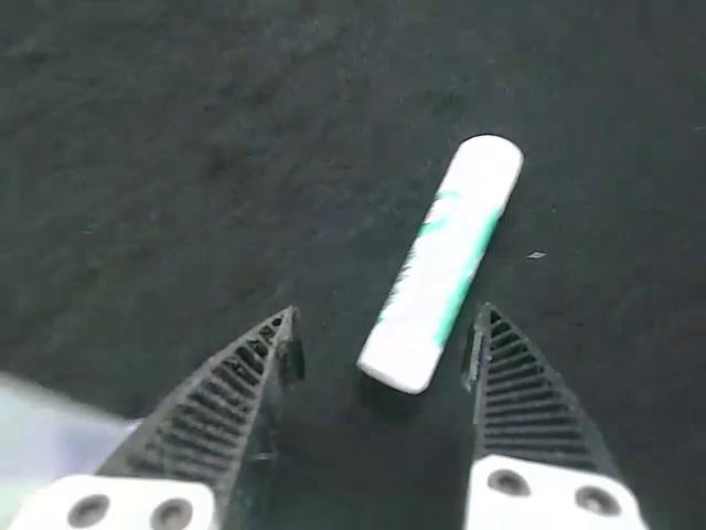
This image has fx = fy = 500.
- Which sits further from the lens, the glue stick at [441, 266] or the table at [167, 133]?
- The table
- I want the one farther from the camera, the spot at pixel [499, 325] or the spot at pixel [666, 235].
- The spot at pixel [666, 235]
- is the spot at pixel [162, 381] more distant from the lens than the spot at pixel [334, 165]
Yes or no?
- No
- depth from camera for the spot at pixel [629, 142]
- 20.7 centimetres
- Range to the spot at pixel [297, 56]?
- 21.5 centimetres
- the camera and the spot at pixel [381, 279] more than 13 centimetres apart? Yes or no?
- Yes
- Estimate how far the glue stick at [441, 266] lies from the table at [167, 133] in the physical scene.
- 12.1 centimetres
